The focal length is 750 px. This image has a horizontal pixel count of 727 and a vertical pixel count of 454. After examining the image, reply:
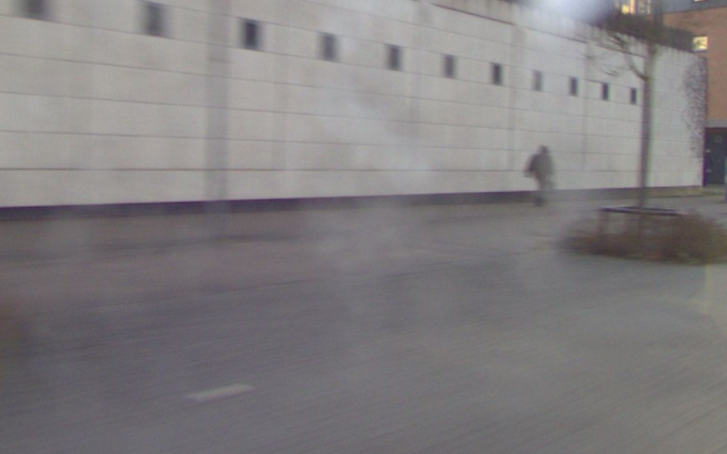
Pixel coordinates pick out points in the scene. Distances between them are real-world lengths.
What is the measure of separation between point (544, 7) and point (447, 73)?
5.48 metres

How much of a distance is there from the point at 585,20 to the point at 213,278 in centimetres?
2168

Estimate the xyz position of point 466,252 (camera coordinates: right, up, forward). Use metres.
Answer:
(1.37, -0.33, 10.87)

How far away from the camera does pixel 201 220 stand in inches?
493

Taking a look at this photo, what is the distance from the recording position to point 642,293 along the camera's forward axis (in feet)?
28.8

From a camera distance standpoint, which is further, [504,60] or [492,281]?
[504,60]

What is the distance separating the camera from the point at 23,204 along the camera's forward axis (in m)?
11.6

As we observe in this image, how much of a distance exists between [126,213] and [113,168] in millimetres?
817

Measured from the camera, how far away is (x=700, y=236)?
12.4m

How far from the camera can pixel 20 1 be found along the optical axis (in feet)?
36.7

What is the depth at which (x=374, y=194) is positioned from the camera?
18.5 meters

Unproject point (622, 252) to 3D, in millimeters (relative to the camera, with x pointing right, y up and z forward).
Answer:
(3744, -326, 12044)

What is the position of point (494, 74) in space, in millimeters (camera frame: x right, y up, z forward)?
(3652, 4204, 22235)

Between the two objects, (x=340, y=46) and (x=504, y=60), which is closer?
(x=340, y=46)

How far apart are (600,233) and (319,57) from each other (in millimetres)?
7331

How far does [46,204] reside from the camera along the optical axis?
38.9 ft

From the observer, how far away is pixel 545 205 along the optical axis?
69.1 feet

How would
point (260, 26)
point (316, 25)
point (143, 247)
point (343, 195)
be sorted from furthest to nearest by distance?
point (343, 195) → point (316, 25) → point (260, 26) → point (143, 247)

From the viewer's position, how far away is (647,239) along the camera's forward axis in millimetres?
13167

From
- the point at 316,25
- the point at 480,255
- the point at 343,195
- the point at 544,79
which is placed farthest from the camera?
the point at 544,79

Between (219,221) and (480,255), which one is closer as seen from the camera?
(480,255)

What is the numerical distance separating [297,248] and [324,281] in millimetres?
2242

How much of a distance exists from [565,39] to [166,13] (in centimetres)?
1557
